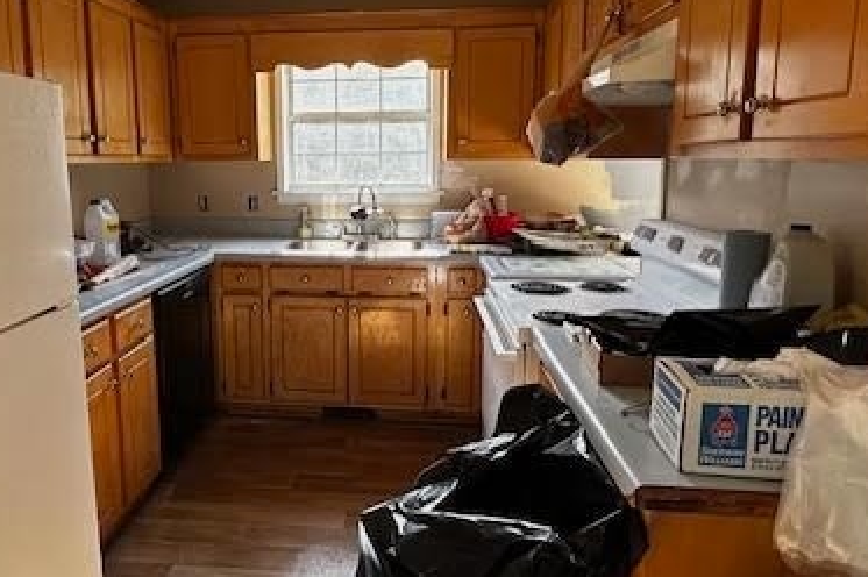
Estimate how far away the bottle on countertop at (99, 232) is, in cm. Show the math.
Edges: (98, 198), (105, 266)
True size ≈ 31.0 cm
Apparent size = √((105 − 98)² + (266 − 198)²) = 68 px
Focal length ≈ 630 px
Distance = focal length × true size ÷ apparent size = 630 × 31.0 ÷ 68 = 287.2 cm
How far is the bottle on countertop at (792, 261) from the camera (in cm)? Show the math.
Edges: (752, 287), (835, 287)
True size ≈ 18.8 cm
Apparent size = 835 − 752 = 83 px
Distance = focal length × true size ÷ apparent size = 630 × 18.8 ÷ 83 = 142.7 cm
